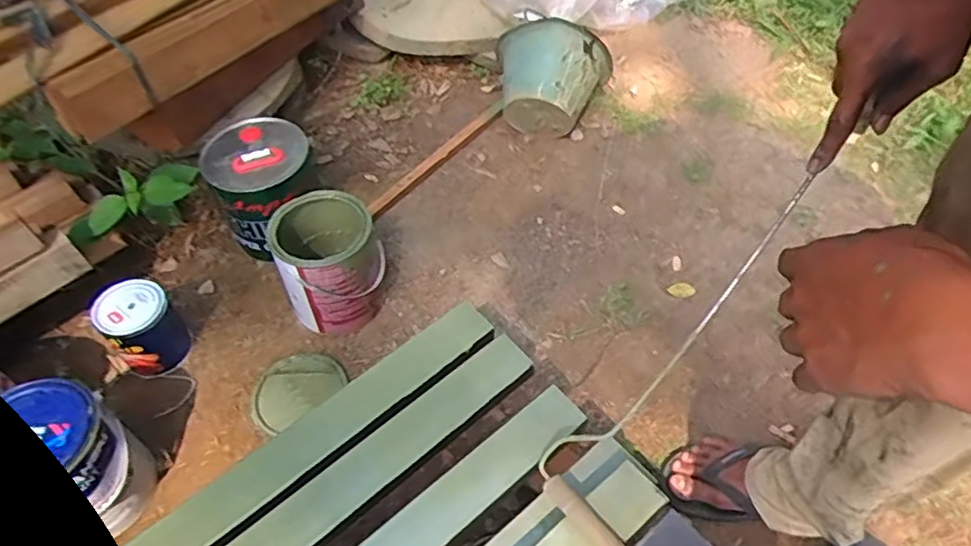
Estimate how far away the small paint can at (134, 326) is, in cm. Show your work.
Edges: (109, 285), (180, 364)
Actual span ≈ 17.4 cm
Span in the image = √((180 - 109)² + (364 - 285)²) = 106 px
Focal length ≈ 640 px
Distance = focal length · actual span / span in the image = 640 · 17.4 / 106 = 105.1 cm
